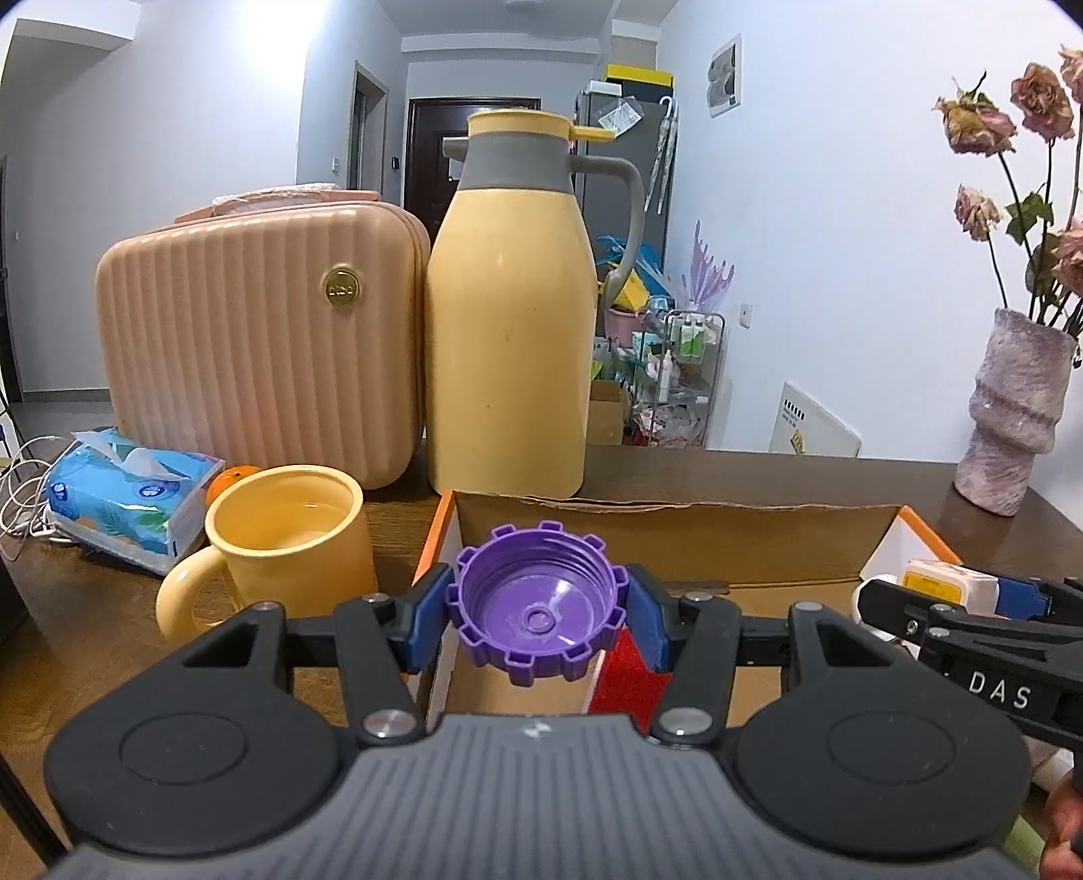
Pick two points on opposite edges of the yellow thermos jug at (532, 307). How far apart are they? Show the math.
True span ≈ 13.1 cm
Edge pixels: (427, 294), (596, 315)
Span in pixels = √((596 - 427)² + (315 - 294)²) = 170 px
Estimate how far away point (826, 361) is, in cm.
120.3
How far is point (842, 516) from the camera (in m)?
0.308
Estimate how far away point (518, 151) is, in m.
0.320
